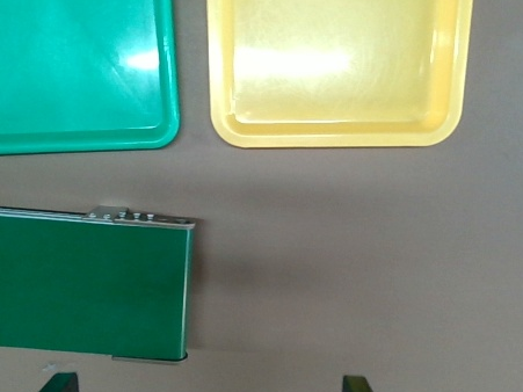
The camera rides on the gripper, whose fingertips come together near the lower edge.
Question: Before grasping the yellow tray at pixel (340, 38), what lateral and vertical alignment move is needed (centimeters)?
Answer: right: 11.7 cm, up: 21.9 cm

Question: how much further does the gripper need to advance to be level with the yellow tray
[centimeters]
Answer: 34.1 cm

